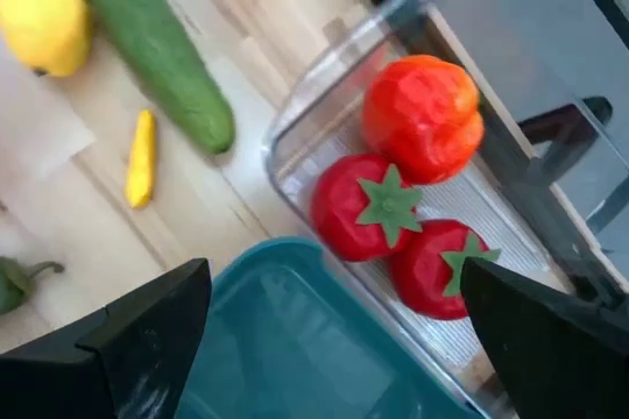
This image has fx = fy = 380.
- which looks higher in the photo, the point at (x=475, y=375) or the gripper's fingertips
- The gripper's fingertips.
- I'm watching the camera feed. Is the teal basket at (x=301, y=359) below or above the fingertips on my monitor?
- Below.
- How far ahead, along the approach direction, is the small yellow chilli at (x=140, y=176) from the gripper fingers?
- Around 14.4 centimetres.
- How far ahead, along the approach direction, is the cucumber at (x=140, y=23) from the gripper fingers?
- Around 15.8 centimetres.
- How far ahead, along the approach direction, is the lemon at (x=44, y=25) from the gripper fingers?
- Around 14.2 centimetres.
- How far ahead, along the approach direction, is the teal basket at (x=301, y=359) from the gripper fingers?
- Around 12.1 centimetres.
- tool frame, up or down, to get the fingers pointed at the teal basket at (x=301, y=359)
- Down.
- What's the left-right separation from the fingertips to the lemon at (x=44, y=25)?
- Left by 15.7 centimetres.
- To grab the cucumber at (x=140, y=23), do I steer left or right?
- Left.
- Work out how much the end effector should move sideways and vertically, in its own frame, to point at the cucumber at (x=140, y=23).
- Left by 10.9 centimetres / up by 8.2 centimetres.
